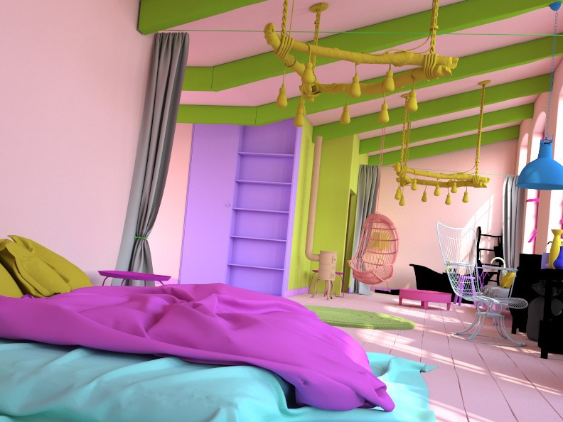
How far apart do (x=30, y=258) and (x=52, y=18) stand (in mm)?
1966

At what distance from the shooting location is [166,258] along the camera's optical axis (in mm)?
10742

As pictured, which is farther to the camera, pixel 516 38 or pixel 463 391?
pixel 516 38

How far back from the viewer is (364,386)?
2.82 metres

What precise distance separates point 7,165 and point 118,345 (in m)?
2.10

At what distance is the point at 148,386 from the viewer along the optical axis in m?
2.33

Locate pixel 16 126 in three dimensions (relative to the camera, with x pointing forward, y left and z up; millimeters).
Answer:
(4235, 1799, 573)

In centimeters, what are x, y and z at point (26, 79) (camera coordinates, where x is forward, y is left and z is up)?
(431, 176, 91)

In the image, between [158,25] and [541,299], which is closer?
[158,25]

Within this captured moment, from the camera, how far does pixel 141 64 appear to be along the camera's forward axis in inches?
234

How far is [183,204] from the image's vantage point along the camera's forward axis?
10.8 meters

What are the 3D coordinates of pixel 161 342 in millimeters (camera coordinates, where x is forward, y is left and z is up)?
(2647, 513, -561)

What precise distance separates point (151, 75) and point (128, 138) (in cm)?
74

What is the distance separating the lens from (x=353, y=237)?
540 inches

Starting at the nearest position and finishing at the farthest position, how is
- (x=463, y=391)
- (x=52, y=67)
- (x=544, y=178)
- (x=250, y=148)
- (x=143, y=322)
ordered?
(x=143, y=322), (x=463, y=391), (x=52, y=67), (x=544, y=178), (x=250, y=148)

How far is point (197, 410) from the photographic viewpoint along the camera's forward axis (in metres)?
2.23

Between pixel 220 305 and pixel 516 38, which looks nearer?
pixel 220 305

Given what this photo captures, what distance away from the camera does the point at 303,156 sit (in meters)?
11.0

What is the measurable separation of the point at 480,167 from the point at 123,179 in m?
11.1

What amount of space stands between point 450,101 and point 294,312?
27.2ft

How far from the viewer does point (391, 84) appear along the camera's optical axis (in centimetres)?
536

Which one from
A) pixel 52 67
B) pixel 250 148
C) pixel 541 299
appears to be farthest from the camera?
pixel 250 148

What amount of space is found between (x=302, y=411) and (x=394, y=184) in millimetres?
12971
